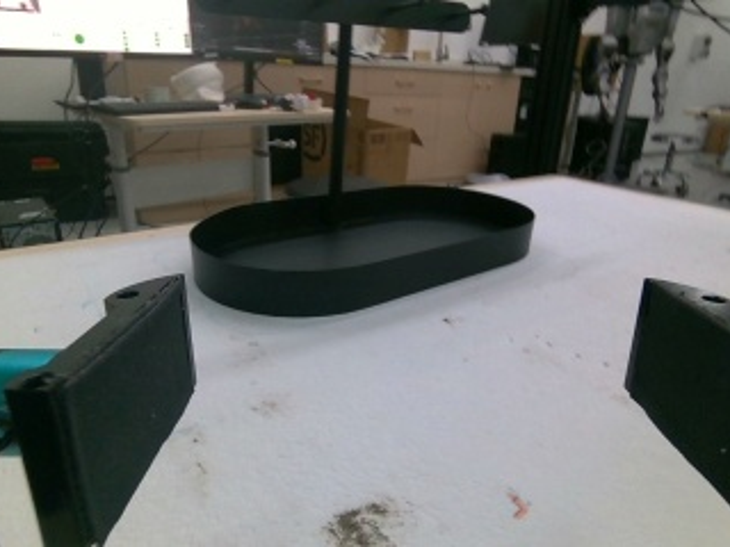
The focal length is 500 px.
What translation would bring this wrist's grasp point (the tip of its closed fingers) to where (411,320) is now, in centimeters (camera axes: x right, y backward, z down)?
(1.9, -18.4, 2.1)

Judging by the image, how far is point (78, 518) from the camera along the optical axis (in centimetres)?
6.0

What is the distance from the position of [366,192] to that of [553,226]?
0.193 m

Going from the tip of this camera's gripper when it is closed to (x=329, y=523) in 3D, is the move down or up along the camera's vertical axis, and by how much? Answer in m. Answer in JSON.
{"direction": "down", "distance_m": 0.074}

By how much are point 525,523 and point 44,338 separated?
246 mm

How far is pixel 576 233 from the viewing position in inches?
18.97

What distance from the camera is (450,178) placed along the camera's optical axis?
3488mm

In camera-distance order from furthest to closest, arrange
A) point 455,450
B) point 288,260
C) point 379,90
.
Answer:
point 379,90 > point 288,260 > point 455,450

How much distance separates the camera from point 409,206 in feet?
1.648

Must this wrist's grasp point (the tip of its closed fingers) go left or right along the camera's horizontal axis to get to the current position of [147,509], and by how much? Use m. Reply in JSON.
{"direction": "left", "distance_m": 0.081}

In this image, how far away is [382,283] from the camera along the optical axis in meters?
0.309

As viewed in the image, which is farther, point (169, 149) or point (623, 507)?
point (169, 149)

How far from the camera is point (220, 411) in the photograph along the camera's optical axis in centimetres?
21.0

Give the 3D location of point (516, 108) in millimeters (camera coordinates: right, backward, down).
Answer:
(1119, -3656, -1221)

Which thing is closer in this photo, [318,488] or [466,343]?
[318,488]

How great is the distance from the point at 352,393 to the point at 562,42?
1524 mm

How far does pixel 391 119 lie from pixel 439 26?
2734 mm

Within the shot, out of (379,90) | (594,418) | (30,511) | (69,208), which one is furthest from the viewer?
(379,90)

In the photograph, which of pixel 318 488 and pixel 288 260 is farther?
pixel 288 260

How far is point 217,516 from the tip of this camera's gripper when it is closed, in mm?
104

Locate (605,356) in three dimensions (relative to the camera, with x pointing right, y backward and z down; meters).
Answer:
(0.130, -0.267, 0.045)

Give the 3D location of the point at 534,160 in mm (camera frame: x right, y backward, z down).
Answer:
(548, -1600, -364)

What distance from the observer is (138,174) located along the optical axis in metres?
1.682

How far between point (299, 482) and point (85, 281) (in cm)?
23.4

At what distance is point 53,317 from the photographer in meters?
0.280

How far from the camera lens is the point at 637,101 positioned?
3861 mm

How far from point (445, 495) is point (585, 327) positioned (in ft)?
0.557
